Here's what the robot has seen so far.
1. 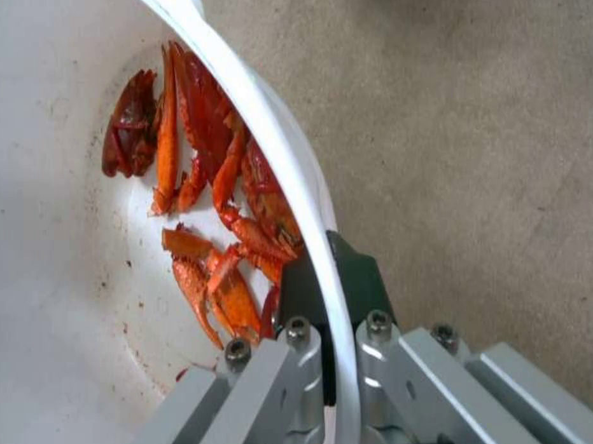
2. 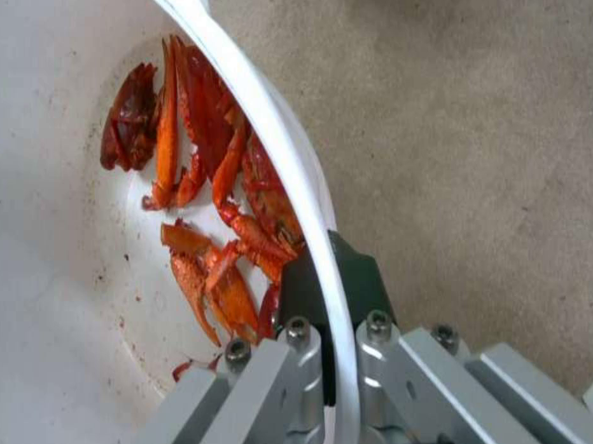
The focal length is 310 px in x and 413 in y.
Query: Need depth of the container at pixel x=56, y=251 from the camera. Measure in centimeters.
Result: 19.6 centimeters
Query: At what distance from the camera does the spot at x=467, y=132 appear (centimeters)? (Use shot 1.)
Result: 64.8 centimeters
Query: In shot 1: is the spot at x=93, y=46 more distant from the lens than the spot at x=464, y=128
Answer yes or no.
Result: no
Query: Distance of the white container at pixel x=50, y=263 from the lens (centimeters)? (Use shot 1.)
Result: 19.3 centimeters
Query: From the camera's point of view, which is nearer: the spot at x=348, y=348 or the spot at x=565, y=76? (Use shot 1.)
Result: the spot at x=348, y=348
